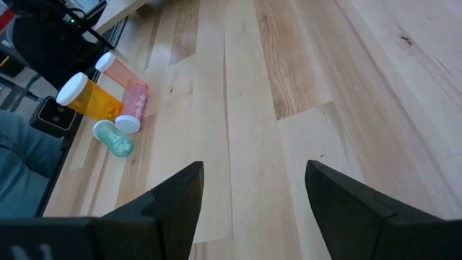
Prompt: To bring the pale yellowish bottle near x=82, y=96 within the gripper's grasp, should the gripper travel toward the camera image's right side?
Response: no

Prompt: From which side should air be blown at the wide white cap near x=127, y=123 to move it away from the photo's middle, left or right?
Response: right

